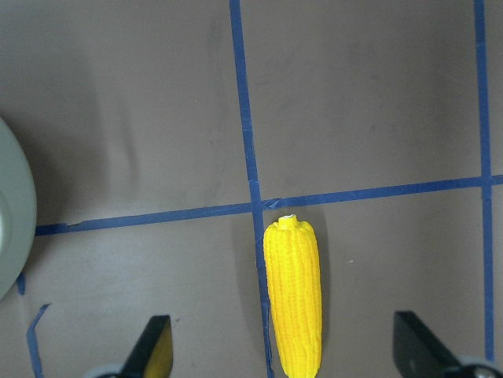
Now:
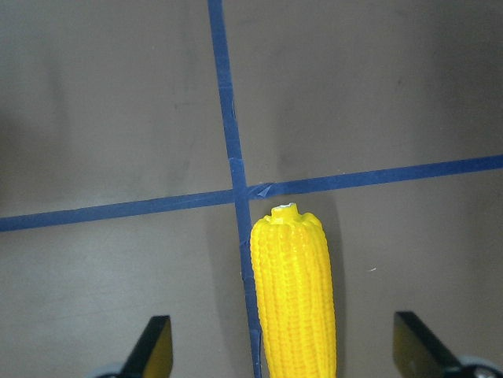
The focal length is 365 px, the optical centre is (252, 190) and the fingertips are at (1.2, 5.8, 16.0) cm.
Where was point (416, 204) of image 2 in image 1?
[382, 215]
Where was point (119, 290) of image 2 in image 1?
[168, 273]
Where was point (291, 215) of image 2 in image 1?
[292, 223]
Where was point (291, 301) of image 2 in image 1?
[291, 282]
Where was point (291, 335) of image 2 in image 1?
[290, 305]
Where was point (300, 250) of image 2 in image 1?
[298, 248]
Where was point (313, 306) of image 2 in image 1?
[306, 286]
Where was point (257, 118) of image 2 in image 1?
[269, 152]
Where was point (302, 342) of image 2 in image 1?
[298, 310]
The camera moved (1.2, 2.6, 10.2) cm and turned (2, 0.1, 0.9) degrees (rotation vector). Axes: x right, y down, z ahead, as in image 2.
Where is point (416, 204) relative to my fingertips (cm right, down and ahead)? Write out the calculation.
Same point in image 1: (382, 215)
Lens distortion: small
With the camera's turn undone = (382, 215) rotated by (-2, -0.1, -0.9) degrees = (382, 226)
Parallax in x = 382 - 416 = -34 px
Pixels from centre = 382 - 252 = 130 px
Depth = (focal length * move right - pixels from centre * move ahead) / parallax = (365 * 1.2 - 130 * 10.2) / (-34) = (438 - 1326) / (-34) = -888 / (-34) = 26.1 cm
Right of the camera = (x - centre x) * depth / focal length = (416 - 252) * 26.1 / 365 = 11.7 cm
Down from the camera = (y - centre y) * depth / focal length = (204 - 190) * 26.1 / 365 = 1.0 cm
From the fingertips = (right, down, depth) - fingertips = (11.7, 1.0, 26.1) - (1.2, 5.8, 16.0) = (10.5, -4.8, 10.1) cm
If I closed now, would that point be between the fingertips? no
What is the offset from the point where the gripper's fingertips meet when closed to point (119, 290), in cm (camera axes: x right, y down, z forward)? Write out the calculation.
Same point in image 1: (168, 273)
Lens distortion: small
With the camera's turn undone = (168, 273) rotated by (-2, -0.1, -0.9) degrees = (168, 288)
Parallax in x = 168 - 119 = 49 px
Pixels from centre = 168 - 252 = -84 px
Depth = (focal length * move right - pixels from centre * move ahead) / parallax = (365 * 1.2 - (-84) * 10.2) / 49 = (438 - (-856.8)) / 49 = 1294.8 / 49 = 26.4 cm
Right of the camera = (x - centre x) * depth / focal length = (119 - 252) * 26.4 / 365 = -9.6 cm
Down from the camera = (y - centre y) * depth / focal length = (290 - 190) * 26.4 / 365 = 7.2 cm
From the fingertips = (right, down, depth) - fingertips = (-9.6, 7.2, 26.4) - (1.2, 5.8, 16.0) = (-10.8, 1.4, 10.4) cm
If I closed now, would that point be between the fingertips? no
